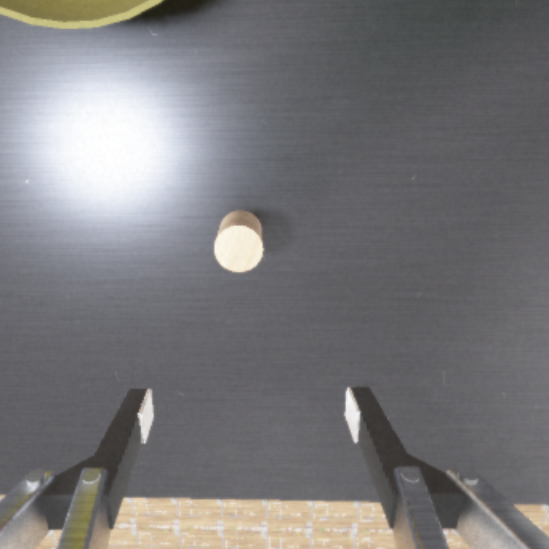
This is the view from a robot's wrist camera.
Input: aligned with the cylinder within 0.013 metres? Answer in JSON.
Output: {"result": false}
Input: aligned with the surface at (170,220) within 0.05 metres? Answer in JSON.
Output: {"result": false}
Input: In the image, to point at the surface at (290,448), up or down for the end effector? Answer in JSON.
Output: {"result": "down"}
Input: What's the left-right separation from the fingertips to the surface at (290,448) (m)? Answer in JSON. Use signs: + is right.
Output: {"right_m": 0.039}
